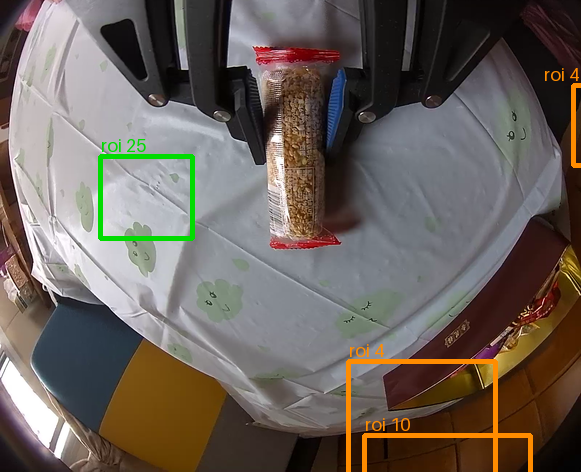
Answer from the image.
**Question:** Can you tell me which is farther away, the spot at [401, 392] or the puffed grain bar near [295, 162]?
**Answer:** spot at [401, 392]

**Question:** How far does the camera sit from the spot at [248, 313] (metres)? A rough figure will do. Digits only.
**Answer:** 0.19

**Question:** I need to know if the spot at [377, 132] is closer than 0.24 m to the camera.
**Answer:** Yep

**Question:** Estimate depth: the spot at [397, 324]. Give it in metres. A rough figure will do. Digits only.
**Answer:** 0.17

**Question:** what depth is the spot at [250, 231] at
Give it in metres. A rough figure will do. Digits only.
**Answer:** 0.15

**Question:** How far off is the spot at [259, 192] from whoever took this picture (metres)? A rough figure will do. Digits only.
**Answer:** 0.14

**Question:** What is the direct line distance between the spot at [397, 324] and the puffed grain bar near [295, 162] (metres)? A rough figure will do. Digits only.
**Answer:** 0.17

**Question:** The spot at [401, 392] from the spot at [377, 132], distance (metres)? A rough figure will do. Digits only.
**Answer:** 0.27

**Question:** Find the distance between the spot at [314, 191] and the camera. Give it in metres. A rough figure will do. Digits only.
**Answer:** 0.11

